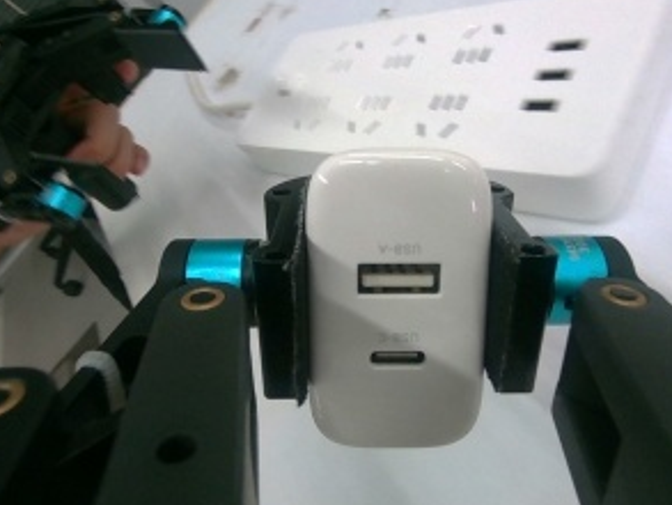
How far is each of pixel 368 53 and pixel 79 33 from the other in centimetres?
14.1

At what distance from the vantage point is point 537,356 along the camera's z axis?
0.09m

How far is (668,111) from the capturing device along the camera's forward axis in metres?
0.18

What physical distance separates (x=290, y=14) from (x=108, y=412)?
40.9 cm

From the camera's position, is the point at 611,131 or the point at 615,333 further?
the point at 611,131

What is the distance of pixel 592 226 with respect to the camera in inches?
6.96

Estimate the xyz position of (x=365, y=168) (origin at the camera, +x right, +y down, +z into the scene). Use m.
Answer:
(0.005, -0.015, 0.090)

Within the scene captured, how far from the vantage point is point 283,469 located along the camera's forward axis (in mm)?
206

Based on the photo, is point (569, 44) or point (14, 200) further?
point (14, 200)

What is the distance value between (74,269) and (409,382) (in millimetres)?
2406

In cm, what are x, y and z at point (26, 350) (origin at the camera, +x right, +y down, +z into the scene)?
(-130.6, 41.2, 211.8)

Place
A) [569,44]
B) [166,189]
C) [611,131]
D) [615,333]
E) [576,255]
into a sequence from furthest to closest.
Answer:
[166,189], [569,44], [611,131], [576,255], [615,333]

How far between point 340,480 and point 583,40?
0.614 feet

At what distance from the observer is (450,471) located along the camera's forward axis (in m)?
0.17

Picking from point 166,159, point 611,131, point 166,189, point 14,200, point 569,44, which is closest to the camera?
point 611,131

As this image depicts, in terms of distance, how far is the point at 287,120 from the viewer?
0.903 ft

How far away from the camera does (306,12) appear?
15.69 inches

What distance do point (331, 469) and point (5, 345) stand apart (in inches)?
101.36

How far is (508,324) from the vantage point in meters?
0.09

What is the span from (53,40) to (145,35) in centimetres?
5.4

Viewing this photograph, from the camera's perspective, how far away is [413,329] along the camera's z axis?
3.78 inches

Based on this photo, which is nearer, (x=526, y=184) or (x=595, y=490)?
(x=595, y=490)

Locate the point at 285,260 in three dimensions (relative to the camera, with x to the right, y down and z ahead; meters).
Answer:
(-0.009, 0.001, 0.085)
